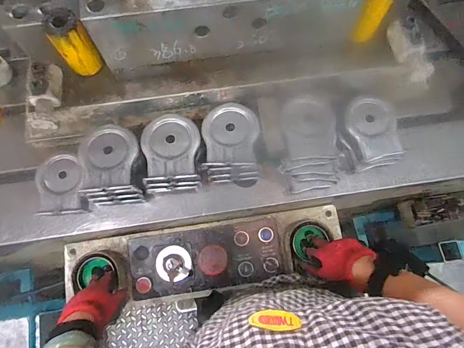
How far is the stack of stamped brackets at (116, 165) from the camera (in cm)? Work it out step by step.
Edge pixels: (112, 125), (112, 204)
Real size: about 14.3 cm
Size in pixels = 204 - 125 = 79 px
Focal length: about 330 px
Distance from the camera = focal length * real size / size in pixels = 330 * 14.3 / 79 = 59.7 cm
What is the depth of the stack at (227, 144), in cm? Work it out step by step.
Edge pixels: (237, 103), (238, 185)
Real size: about 15.3 cm
Size in pixels = sqrt((238 - 237)^2 + (185 - 103)^2) = 82 px
Distance from the camera = focal length * real size / size in pixels = 330 * 15.3 / 82 = 61.6 cm
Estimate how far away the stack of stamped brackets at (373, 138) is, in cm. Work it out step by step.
Edge pixels: (368, 97), (368, 169)
Real size: about 14.2 cm
Size in pixels = 169 - 97 = 72 px
Distance from the camera = focal length * real size / size in pixels = 330 * 14.2 / 72 = 65.1 cm
